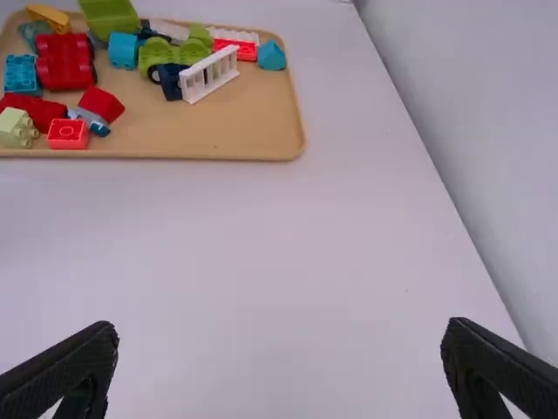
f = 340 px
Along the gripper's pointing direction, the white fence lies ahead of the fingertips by 406 mm.
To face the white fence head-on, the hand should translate 94 mm to the left and 41 mm up.
